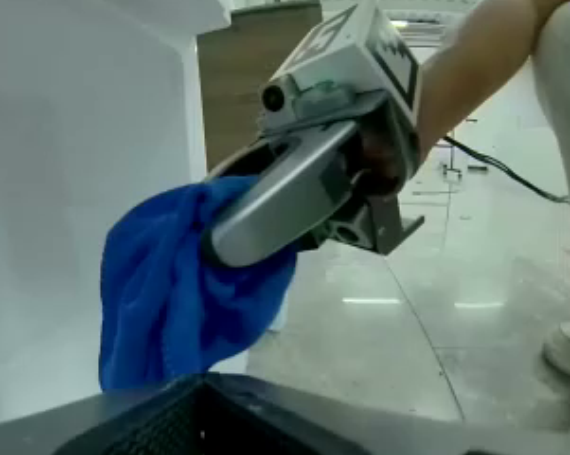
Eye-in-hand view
**From this vantage point, how far off is the spot at column 343, row 313? Round it. Tell me briefly.**
About 50 centimeters from the camera.

**Which is farther from the spot the photo was taken from, the spot at column 341, row 148 or the spot at column 271, row 423? Answer in a sentence.**
The spot at column 341, row 148 is the farther one.

**Give me the depth of the spot at column 413, row 300. Round it. Tell me briefly.**
About 54 centimeters.

**From the camera, how far is the spot at column 339, row 370? Round it. Tell me briefly.**
About 36 centimeters from the camera.

**the depth at the spot at column 453, row 283? Round it. Tell me briefly.**
Roughly 62 centimeters.

**Calculate the distance from the spot at column 343, row 313 to the spot at column 413, row 300. Round it. Tell me briefly.**
Best guess: 15 centimeters.

